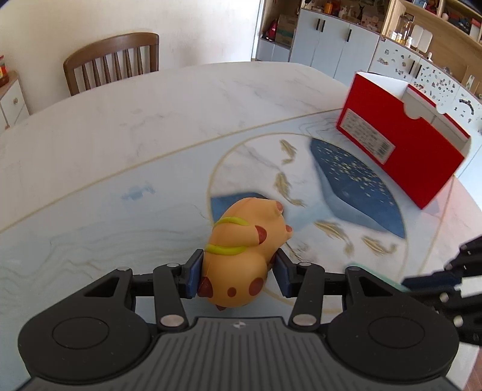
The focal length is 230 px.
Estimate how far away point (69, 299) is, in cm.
5.6
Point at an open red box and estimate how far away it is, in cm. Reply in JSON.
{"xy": [400, 144], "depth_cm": 25.5}
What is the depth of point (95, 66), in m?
0.701
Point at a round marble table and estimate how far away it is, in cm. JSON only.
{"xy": [120, 126], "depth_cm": 28.5}
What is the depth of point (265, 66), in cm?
52.1
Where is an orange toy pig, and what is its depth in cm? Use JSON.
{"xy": [245, 252], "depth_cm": 12.6}
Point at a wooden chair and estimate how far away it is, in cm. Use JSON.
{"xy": [111, 44], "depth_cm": 66.9}
